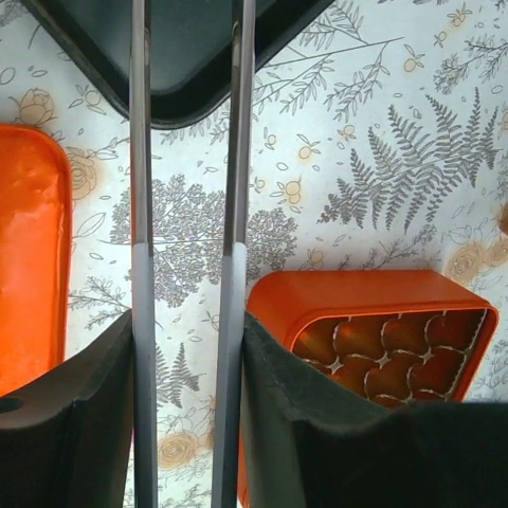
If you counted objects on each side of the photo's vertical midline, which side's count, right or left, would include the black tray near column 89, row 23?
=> left
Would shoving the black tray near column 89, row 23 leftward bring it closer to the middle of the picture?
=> no
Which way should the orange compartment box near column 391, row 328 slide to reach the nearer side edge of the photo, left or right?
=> right
